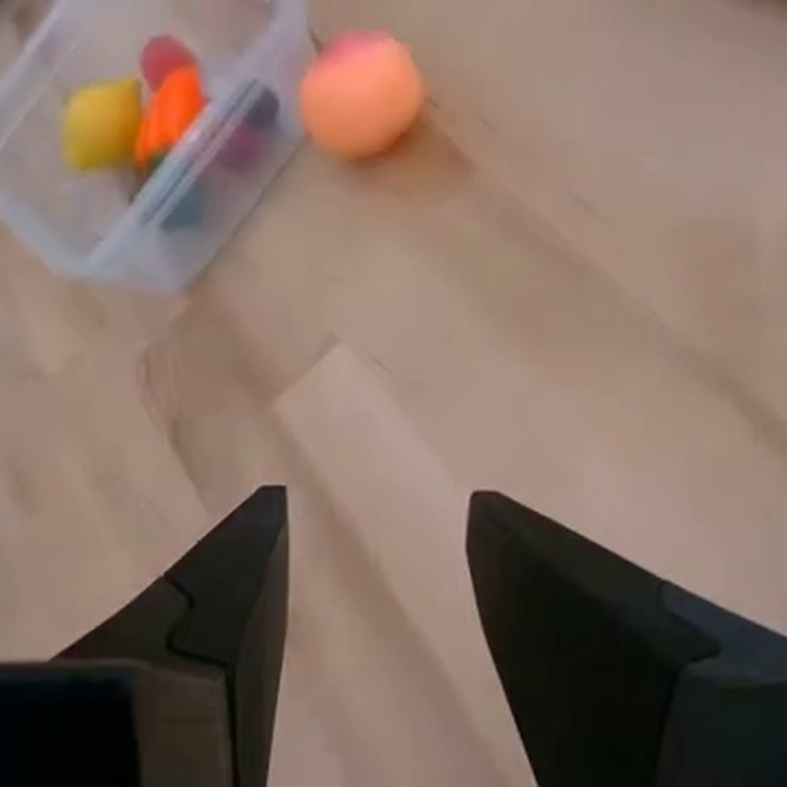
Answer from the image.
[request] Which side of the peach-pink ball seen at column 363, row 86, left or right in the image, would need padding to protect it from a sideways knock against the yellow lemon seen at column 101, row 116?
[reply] Left.
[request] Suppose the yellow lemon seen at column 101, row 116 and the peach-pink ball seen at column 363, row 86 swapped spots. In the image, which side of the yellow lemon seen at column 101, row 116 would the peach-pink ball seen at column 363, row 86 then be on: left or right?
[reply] Left.
